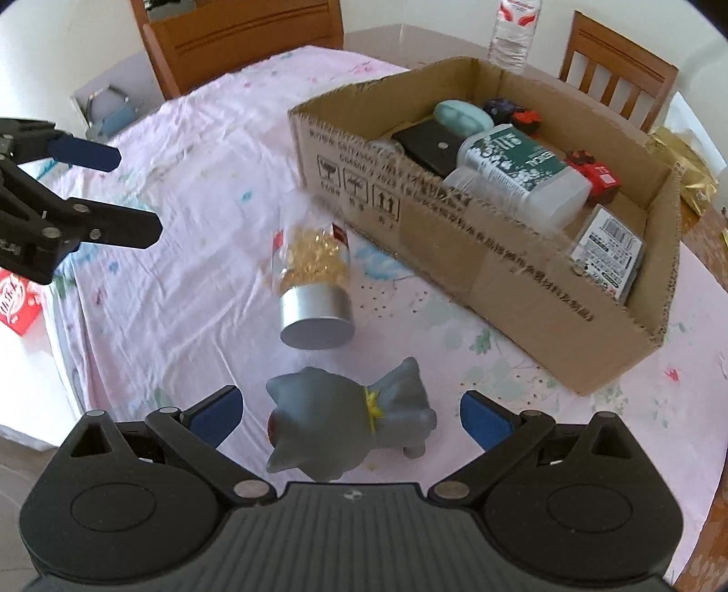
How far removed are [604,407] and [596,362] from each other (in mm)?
57

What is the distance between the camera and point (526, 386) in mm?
177

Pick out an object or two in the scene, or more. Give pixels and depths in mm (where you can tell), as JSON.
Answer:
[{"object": "open cardboard box", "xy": [455, 227], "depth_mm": 160}, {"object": "red packet", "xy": [18, 296]}]

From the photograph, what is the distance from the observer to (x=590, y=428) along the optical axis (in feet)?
0.227

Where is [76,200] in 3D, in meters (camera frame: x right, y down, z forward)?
(-0.111, -0.045, 0.097)

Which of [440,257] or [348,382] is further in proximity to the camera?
[440,257]

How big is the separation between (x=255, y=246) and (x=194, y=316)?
6.6 centimetres

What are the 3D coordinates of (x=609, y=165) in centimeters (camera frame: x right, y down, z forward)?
(26.0, -14.9, 24.4)

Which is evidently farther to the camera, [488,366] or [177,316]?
[177,316]

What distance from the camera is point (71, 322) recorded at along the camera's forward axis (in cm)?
20.3

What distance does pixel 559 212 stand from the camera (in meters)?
0.172

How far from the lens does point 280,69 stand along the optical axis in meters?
0.396

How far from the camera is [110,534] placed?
3.5 centimetres

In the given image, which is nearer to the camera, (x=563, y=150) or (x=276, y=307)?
(x=276, y=307)

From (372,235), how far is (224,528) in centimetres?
19.9

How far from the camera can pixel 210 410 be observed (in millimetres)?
103

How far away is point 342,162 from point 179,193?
0.560ft

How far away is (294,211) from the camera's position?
24.6cm
